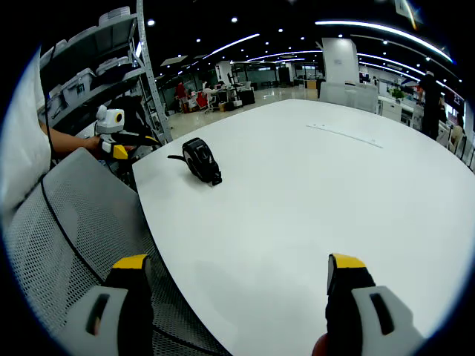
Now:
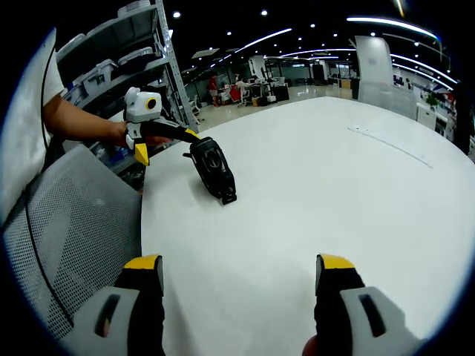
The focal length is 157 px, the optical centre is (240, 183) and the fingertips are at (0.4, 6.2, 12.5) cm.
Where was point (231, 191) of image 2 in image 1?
[217, 175]
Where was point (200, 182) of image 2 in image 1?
[190, 174]
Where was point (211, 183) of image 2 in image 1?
[202, 171]
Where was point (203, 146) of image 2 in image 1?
[194, 144]
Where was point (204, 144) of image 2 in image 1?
[194, 143]
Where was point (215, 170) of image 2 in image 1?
[205, 160]
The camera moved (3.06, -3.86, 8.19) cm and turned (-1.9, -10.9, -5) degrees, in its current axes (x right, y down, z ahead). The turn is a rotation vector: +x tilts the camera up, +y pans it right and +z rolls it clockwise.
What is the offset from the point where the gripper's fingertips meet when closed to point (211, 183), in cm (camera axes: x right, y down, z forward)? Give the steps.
Same point in image 1: (202, 171)
Lens distortion: small
With the camera's turn undone = (202, 171) rotated by (1.9, 10.9, 5) degrees = (234, 164)
Shift in x = 234 - 211 = 23 px
Pixels from centre = 234 - 240 = -6 px
Depth = (focal length · move right - pixels from centre · move ahead) / shift = (157 · 3.06 - (-6) · 8.19) / 23 = (480.42 - (-49.14)) / 23 = 529.56 / 23 = 23.0 cm
Right of the camera = (x - centre x) · depth / focal length = (211 - 240) · 23.0 / 157 = -4.2 cm
Down from the camera = (y - centre y) · depth / focal length = (183 - 183) · 23.0 / 157 = 0.0 cm
Offset = (right, down, depth) - fingertips = (-4.2, 0.0, 23.0) - (0.4, 6.2, 12.5) = (-4.6, -6.2, 10.5) cm
Would closing now pinch that exact spot? no
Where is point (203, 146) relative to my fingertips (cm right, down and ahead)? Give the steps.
Same point in image 1: (194, 144)
Lens distortion: small
With the camera's turn undone = (194, 144) rotated by (1.9, 10.9, 5) degrees = (228, 137)
Shift in x = 228 - 203 = 25 px
Pixels from centre = 228 - 240 = -12 px
Depth = (focal length · move right - pixels from centre · move ahead) / shift = (157 · 3.06 - (-12) · 8.19) / 25 = (480.42 - (-98.28)) / 25 = 578.7 / 25 = 23.1 cm
Right of the camera ≈ -5.6 cm
Down from the camera ≈ -5.7 cm
Offset = (right, down, depth) - fingertips = (-5.6, -5.7, 23.1) - (0.4, 6.2, 12.5) = (-6.0, -11.9, 10.6) cm
Would closing now pinch that exact spot? no
